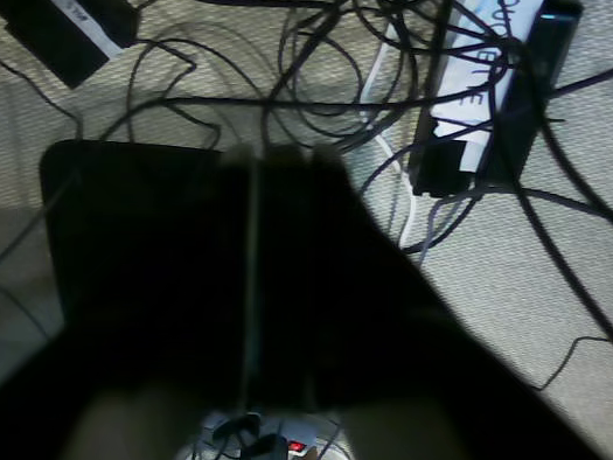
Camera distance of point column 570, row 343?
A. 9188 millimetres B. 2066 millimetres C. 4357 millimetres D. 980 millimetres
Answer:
D
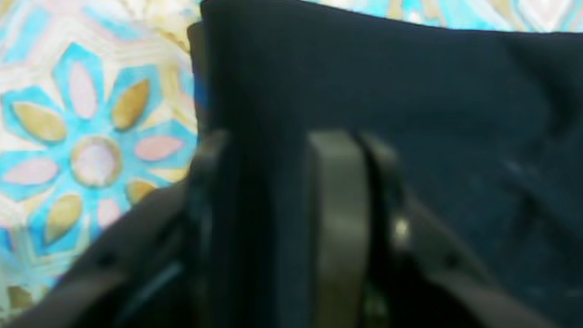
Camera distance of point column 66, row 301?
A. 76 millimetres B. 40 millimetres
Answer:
A
